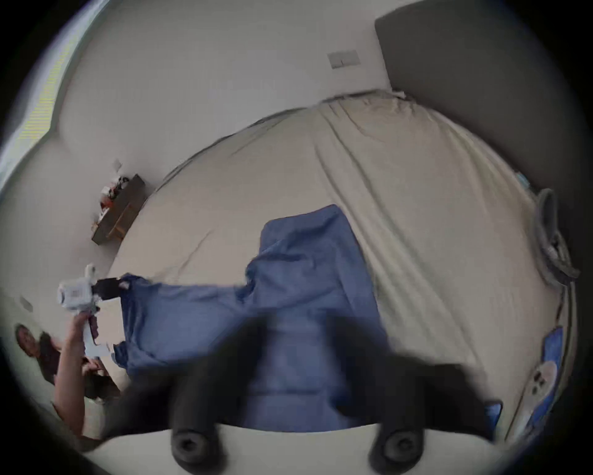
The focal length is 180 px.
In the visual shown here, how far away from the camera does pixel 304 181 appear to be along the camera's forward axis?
397 mm

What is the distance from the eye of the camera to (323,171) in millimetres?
396

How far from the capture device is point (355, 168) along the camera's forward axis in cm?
36.4

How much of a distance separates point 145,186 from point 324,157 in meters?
1.946

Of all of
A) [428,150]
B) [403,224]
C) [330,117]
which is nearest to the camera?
[403,224]

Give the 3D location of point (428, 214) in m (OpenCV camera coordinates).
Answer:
(0.219, -0.038, 0.236)

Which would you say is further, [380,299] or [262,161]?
[262,161]

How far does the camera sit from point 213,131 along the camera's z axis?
1031 mm

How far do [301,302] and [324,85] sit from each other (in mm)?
1182

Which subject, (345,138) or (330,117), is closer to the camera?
(345,138)

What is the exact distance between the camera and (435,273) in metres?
0.184

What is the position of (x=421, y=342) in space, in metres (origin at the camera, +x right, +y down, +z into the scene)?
(0.146, 0.122, 0.146)

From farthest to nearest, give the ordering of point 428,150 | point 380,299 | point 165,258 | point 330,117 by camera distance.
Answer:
point 330,117 > point 165,258 > point 428,150 > point 380,299

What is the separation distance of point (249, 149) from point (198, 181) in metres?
0.284

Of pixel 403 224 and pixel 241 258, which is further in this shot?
pixel 241 258

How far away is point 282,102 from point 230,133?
16.94 inches

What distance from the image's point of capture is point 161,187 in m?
1.083

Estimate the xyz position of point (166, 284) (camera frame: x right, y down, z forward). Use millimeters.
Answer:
(-337, 121, 365)

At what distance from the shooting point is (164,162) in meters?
1.178

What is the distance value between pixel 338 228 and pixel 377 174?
167mm

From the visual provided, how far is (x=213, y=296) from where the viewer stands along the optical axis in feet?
0.937

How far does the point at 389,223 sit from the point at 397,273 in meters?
0.087

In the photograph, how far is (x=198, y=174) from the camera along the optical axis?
0.786m
